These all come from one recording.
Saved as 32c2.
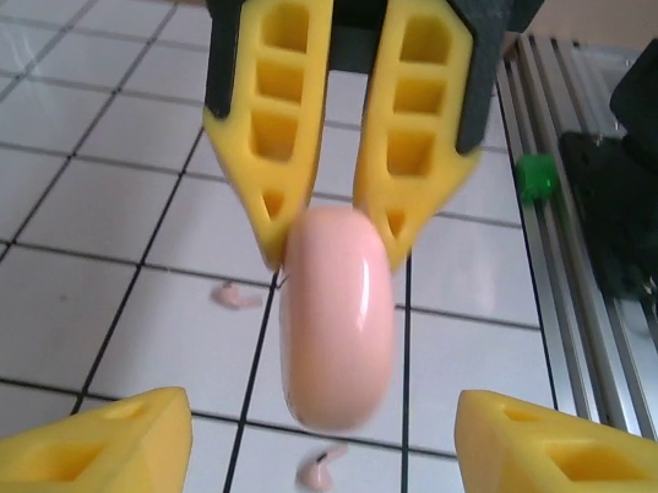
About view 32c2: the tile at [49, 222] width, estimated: 0.095 metres.
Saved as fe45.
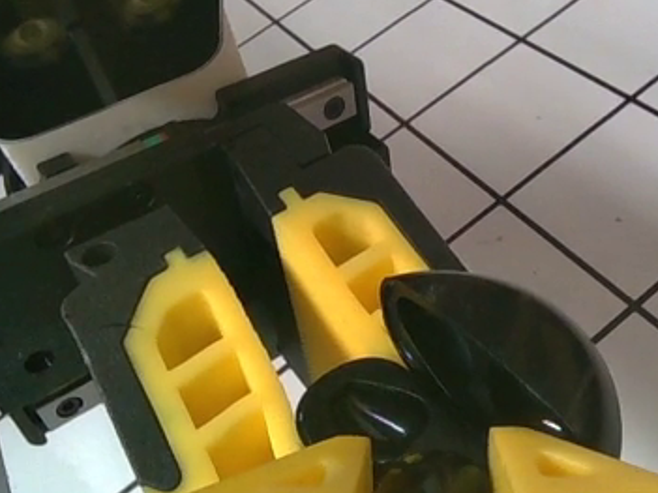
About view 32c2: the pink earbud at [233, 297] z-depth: 0.346 metres.
